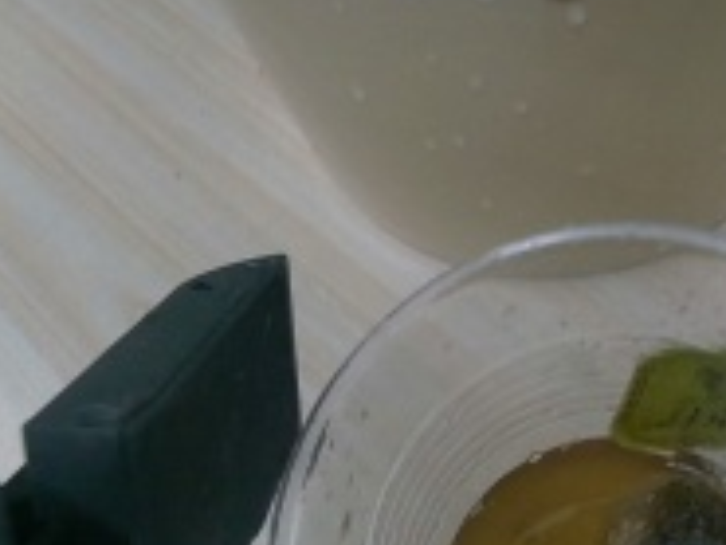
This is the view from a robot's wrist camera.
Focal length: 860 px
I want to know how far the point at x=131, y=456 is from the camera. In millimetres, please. 69
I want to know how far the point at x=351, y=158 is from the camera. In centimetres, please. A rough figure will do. 19
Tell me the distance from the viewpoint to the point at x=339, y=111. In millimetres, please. 172
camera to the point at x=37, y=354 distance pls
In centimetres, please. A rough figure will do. 22
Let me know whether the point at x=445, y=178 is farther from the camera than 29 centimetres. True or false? False.
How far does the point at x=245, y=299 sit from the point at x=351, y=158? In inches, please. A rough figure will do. 4
